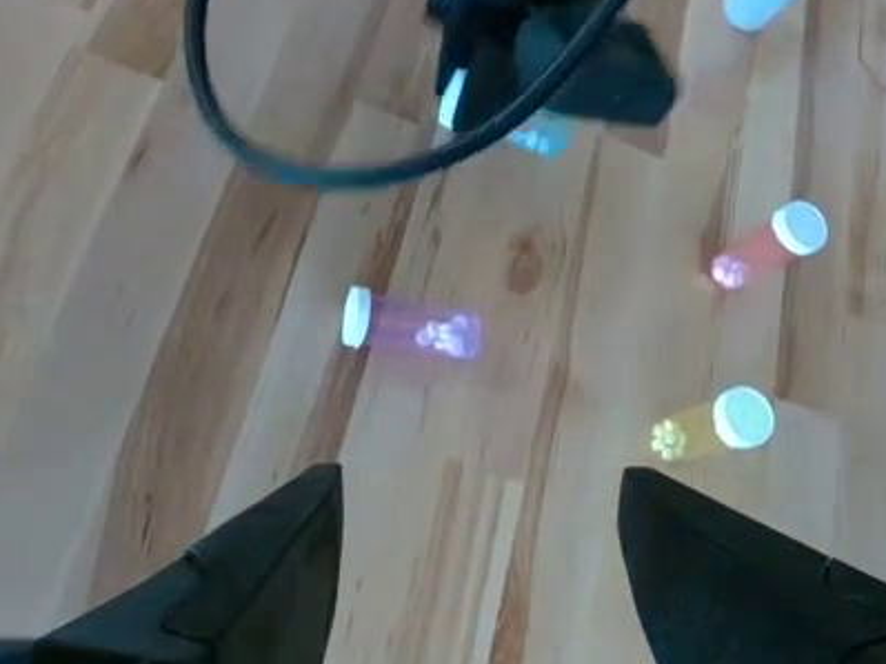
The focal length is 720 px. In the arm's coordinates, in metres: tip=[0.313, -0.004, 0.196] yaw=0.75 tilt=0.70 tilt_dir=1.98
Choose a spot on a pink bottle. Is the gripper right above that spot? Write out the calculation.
Pink bottle: at (791, 236)
Spot straight below the gripper: (318, 569)
Gap right in the image ~ 0.214 m
Gap up in the image ~ 0.157 m
Image right, in the arm's axes = (cos(yaw), sin(yaw)) = (cos(0.75), sin(0.75)) = (0.732, 0.682)
Image up, in the arm's axes = (-sin(yaw), cos(yaw)) = (-0.682, 0.732)
Move = gap right * image right + gap up * image up = 0.214 * (0.732, 0.682) + 0.157 * (-0.682, 0.732) = (0.050, 0.261) m
Target = tip + move = (0.313, -0.004) + (0.050, 0.261) = (0.363, 0.257) m
Length of the move = sqrt(0.050**2 + 0.261**2) = 0.266 m
Lined up (within 0.02 m)? 0.266 >= 0.02, so no
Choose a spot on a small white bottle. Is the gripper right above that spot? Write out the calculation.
Small white bottle: at (545, 134)
Spot straight below the gripper: (318, 569)
Gap right in the image ~ 0.103 m
Gap up in the image ~ 0.217 m
Image right, in the arm's axes = (cos(yaw), sin(yaw)) = (cos(0.75), sin(0.75)) = (0.732, 0.682)
Image up, in the arm's axes = (-sin(yaw), cos(yaw)) = (-0.682, 0.732)
Move = gap right * image right + gap up * image up = 0.103 * (0.732, 0.682) + 0.217 * (-0.682, 0.732) = (-0.073, 0.229) m
Target = tip + move = (0.313, -0.004) + (-0.073, 0.229) = (0.240, 0.225) m
Length of the move = sqrt((-0.073)**2 + 0.229**2) = 0.240 m
Lined up (within 0.02 m)? 0.240 >= 0.02, so no
